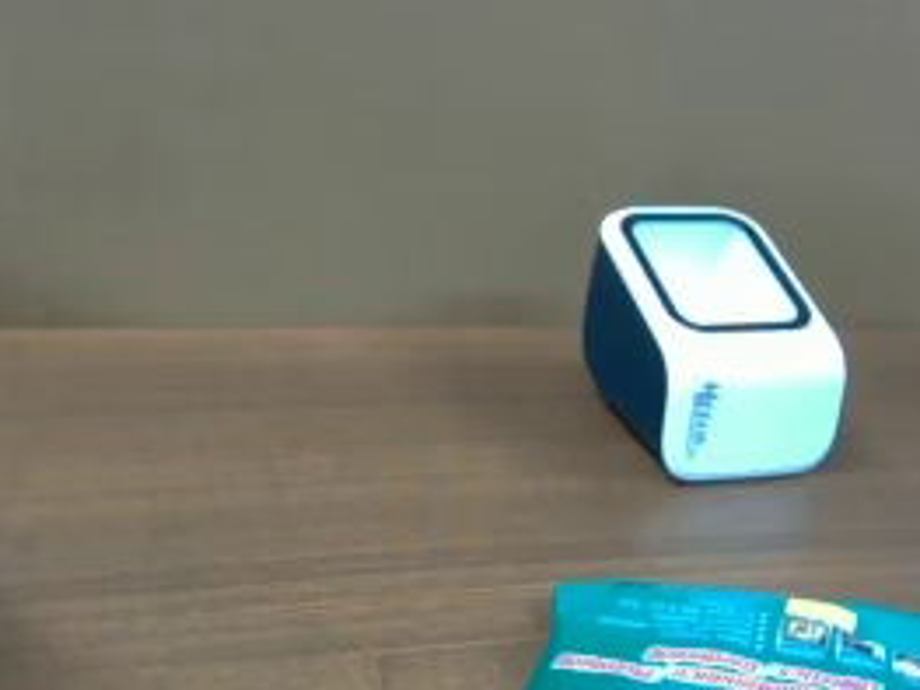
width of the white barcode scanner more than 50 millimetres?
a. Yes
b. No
a
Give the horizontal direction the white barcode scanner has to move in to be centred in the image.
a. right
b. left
b
